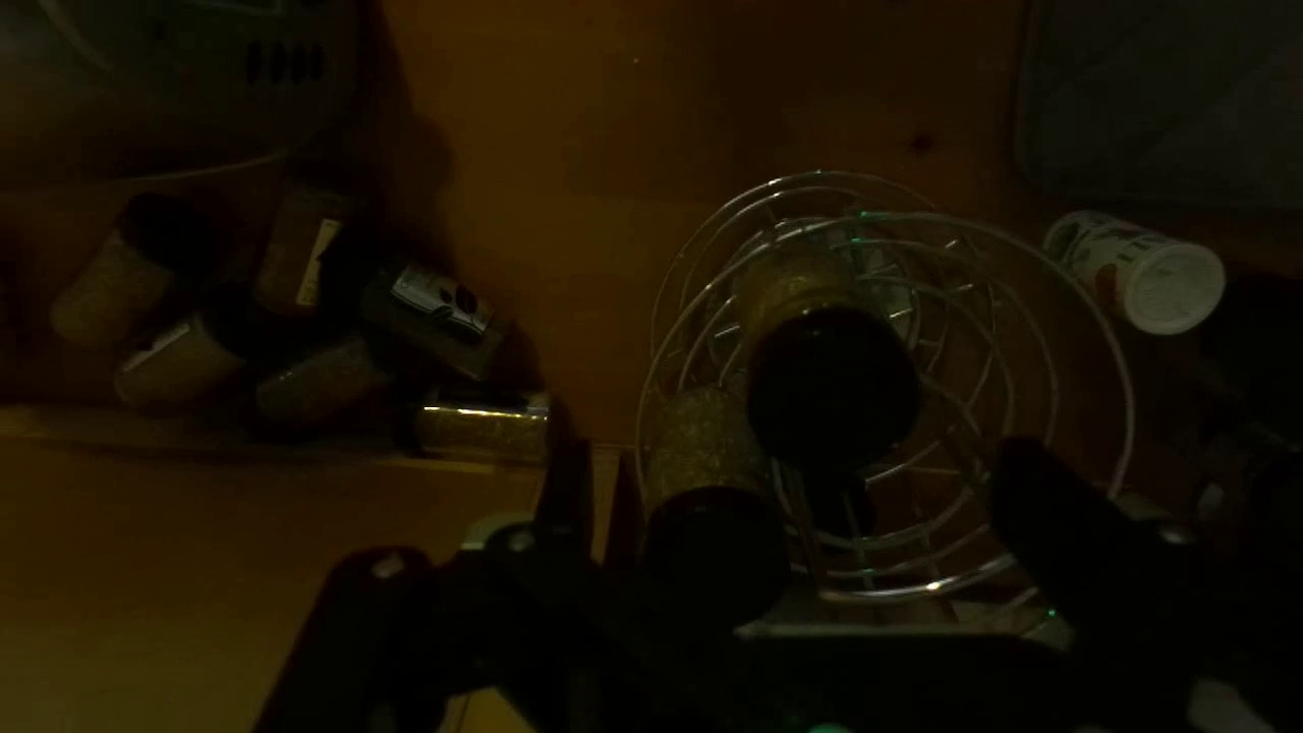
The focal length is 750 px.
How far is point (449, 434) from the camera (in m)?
0.432
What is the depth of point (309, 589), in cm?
34.7
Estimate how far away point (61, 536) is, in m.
0.368
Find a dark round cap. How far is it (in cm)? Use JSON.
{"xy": [835, 398], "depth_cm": 19.5}
